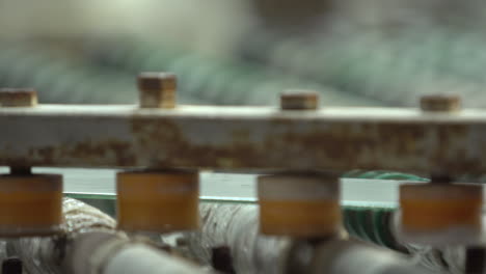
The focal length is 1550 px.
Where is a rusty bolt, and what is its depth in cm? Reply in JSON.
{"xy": [440, 103], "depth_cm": 74.5}
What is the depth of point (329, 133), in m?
0.75
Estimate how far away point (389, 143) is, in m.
0.73
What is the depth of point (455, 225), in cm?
74.0
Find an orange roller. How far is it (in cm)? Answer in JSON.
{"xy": [299, 206], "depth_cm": 76.6}
